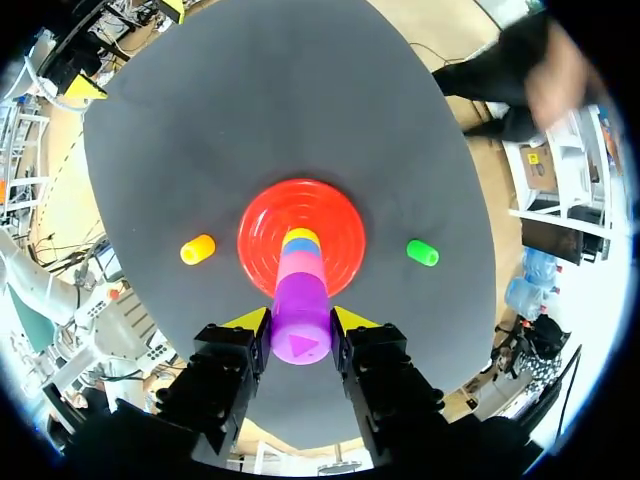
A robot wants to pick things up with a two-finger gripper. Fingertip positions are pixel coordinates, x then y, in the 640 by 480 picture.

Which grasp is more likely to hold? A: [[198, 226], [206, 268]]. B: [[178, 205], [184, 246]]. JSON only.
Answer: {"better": "A", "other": "finger_hits_object"}

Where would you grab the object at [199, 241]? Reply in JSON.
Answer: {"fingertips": [[192, 232], [208, 264]]}

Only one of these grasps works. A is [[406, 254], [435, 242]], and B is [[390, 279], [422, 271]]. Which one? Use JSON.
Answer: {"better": "A", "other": "misses"}

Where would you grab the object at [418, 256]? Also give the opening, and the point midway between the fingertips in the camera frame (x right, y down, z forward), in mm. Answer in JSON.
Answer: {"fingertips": [[413, 265], [427, 237]], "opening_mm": 46, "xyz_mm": [162, 26, 273]}

